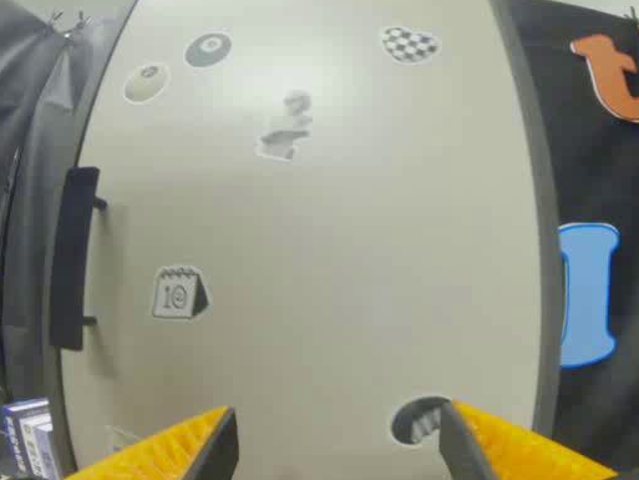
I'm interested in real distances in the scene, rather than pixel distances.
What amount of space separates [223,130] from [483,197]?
0.186 m

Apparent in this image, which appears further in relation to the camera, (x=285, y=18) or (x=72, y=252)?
(x=285, y=18)

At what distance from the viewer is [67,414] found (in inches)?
9.80

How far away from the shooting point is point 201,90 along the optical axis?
28.9cm

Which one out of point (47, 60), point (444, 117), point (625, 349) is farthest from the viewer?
point (47, 60)

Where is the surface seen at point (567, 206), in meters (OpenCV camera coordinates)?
(0.497, -0.082, 0.714)

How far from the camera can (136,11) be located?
0.321 meters

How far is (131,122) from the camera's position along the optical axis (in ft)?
0.952

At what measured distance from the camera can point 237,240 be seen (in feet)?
0.846

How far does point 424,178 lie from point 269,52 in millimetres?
169

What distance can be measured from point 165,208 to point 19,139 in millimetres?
874

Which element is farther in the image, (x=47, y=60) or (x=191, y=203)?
(x=47, y=60)

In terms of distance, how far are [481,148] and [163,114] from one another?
235 millimetres

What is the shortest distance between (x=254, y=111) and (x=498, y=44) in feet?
0.667

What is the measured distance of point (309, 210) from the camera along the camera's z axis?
0.840ft

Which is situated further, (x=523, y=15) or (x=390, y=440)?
(x=523, y=15)

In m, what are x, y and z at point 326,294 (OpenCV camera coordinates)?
(0.004, 0.037, 0.241)

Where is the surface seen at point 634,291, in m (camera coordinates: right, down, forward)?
(0.643, 0.115, 0.649)

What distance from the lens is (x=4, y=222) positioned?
0.769m

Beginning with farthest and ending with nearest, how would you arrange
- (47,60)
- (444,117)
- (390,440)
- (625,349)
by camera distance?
(47,60), (625,349), (444,117), (390,440)

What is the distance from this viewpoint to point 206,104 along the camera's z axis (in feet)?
0.939

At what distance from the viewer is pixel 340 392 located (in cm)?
22.5

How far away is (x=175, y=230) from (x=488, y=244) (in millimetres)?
204
